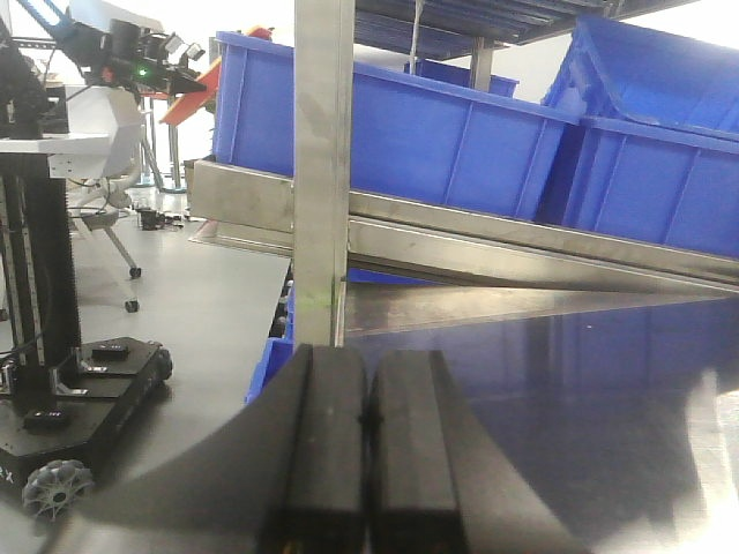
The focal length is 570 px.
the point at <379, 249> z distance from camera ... 0.678 m.
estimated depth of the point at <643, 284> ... 0.713 m.
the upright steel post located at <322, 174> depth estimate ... 0.641 m.
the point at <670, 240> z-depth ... 0.769 m.
